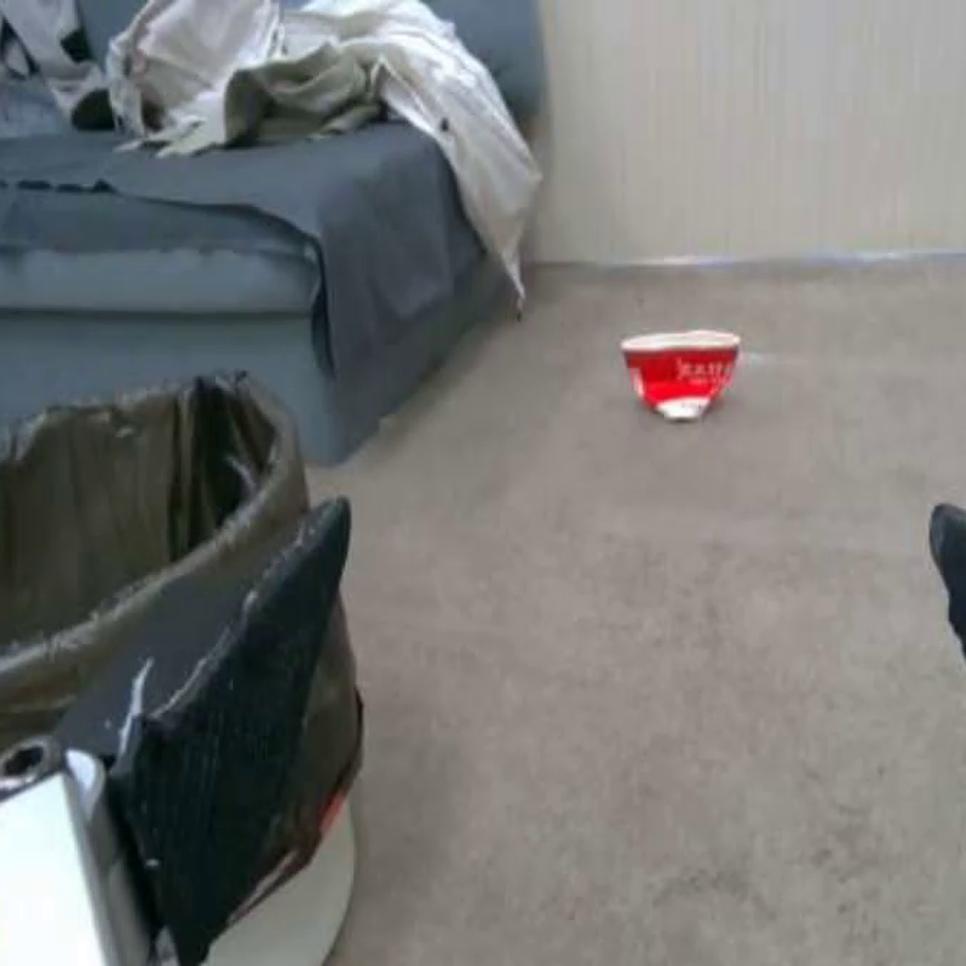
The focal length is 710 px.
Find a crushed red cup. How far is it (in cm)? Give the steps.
Position in the image: (677, 371)
Opposite edges: (630, 375), (730, 375)
Apparent size = 730 - 630 = 100 px
Actual size ≈ 13.5 cm
Distance = focal length × actual size / apparent size = 710 × 13.5 / 100 = 95.8 cm
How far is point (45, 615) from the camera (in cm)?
45.6
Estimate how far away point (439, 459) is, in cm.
95.3
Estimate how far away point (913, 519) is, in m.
0.744
